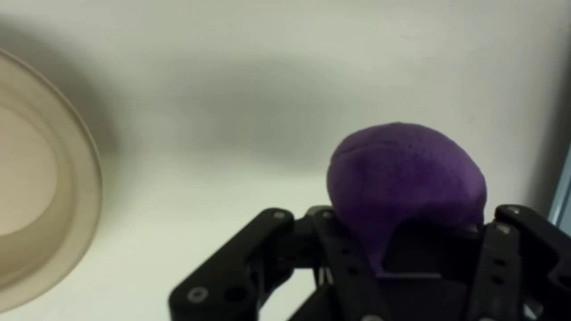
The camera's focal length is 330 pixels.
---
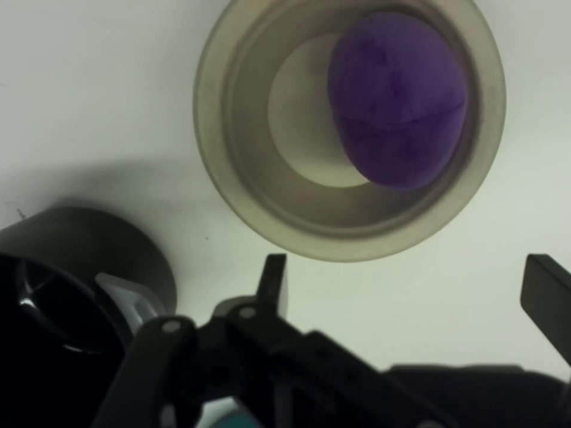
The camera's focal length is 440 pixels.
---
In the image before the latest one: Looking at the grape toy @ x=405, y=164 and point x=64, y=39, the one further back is point x=64, y=39.
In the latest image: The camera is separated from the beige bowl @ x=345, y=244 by twenty-three centimetres.
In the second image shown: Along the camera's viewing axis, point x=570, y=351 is twelve centimetres out.
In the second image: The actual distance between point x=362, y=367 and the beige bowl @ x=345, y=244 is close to fifteen centimetres.
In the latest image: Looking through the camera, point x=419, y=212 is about twenty-three centimetres away.
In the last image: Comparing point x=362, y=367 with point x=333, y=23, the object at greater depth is point x=333, y=23.
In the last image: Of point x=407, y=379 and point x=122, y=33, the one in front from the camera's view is point x=407, y=379.
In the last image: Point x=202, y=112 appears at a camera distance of twenty-two centimetres.
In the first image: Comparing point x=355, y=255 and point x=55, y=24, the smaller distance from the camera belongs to point x=355, y=255.
